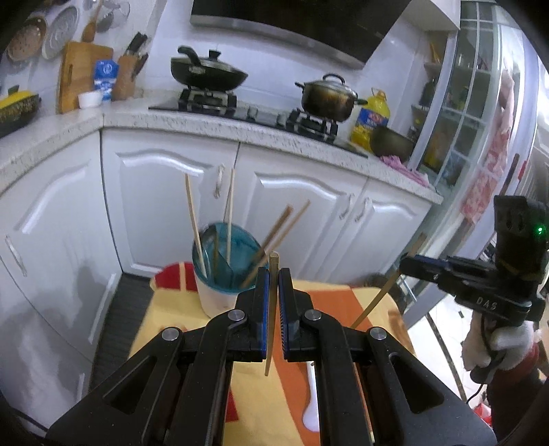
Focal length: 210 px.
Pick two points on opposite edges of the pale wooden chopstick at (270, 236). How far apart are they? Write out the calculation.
Actual span ≈ 11.7 cm
Endpoints: (252, 264), (291, 205)
Apparent span = sqrt((291 - 252)^2 + (264 - 205)^2) = 71 px
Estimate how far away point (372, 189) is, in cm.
69.6
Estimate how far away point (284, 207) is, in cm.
69.7
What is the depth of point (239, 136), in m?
0.518
